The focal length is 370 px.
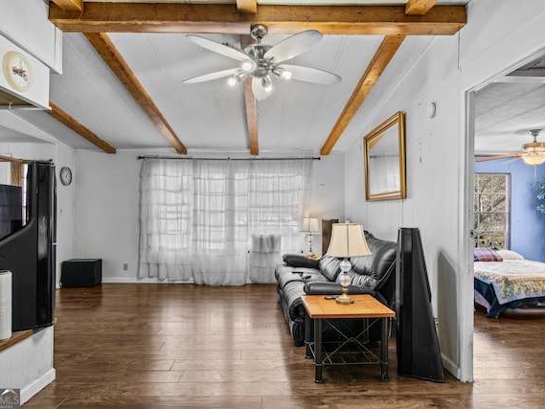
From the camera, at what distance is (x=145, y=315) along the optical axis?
4.45 m

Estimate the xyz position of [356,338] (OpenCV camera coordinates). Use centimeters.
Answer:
(70, 112, 309)

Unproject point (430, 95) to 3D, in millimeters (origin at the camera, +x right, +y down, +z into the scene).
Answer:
(1349, -933, 3180)

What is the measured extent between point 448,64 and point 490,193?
5100mm

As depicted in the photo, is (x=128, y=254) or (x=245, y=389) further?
(x=128, y=254)

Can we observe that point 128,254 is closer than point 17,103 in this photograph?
No

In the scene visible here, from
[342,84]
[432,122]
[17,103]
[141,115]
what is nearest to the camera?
[17,103]

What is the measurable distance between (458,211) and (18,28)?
10.2ft

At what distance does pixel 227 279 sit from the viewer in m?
6.43

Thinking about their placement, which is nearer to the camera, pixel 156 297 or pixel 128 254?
pixel 156 297

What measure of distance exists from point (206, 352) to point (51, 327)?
1262 millimetres

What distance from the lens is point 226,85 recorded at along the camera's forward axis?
402 cm

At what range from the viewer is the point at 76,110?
4805 mm

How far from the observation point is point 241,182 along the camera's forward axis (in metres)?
6.56

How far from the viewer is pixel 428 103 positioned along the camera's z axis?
320cm

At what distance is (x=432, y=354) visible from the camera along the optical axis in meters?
2.67

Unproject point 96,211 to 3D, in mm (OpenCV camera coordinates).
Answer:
(-3166, 119, 6563)

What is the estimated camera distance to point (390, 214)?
4.26m

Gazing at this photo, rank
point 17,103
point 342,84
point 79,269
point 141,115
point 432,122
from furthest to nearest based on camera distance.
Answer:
point 79,269 > point 141,115 > point 342,84 > point 432,122 > point 17,103

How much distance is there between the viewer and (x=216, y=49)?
252 cm

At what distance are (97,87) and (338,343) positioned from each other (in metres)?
3.69

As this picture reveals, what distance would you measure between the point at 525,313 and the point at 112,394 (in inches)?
175

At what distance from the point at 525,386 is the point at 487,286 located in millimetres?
2076
